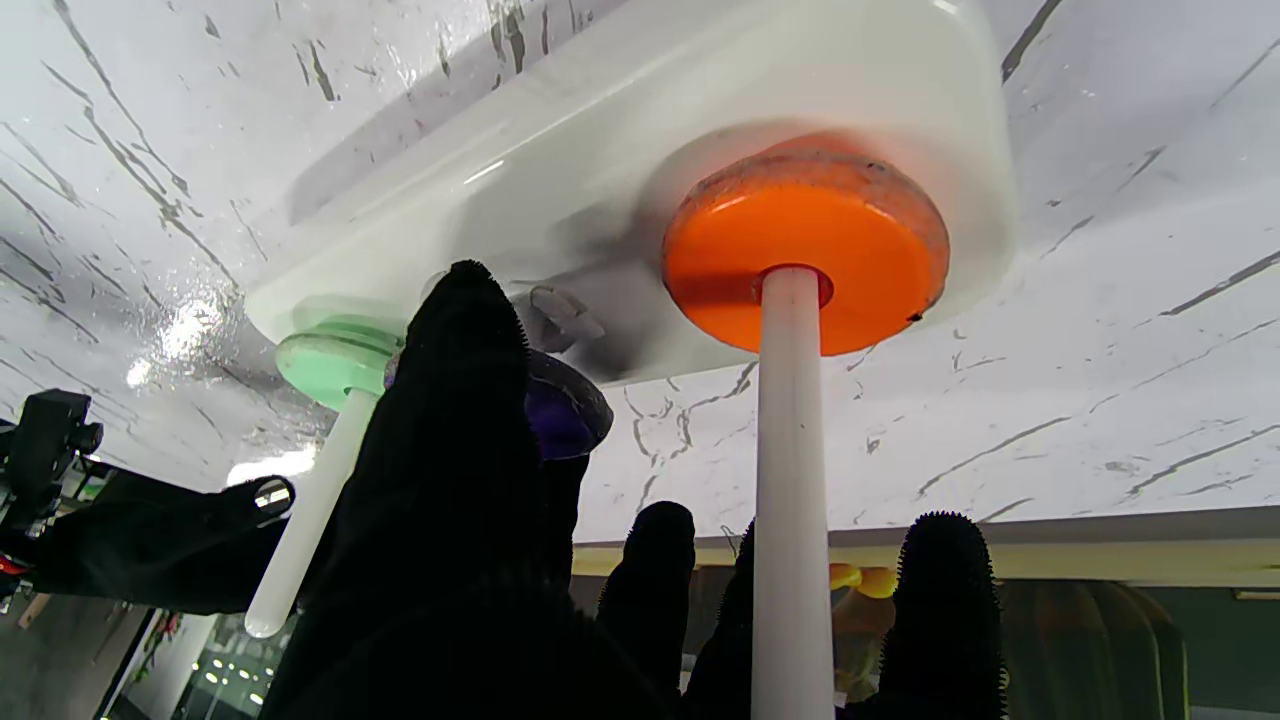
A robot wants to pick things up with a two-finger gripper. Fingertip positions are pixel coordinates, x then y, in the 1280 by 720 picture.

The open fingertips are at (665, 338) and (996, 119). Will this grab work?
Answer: Yes

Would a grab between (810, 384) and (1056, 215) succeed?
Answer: No

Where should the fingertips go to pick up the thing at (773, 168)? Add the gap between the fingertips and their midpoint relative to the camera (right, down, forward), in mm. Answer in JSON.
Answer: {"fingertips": [[683, 332], [967, 150]], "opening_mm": 65, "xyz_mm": [33, -22, 103]}

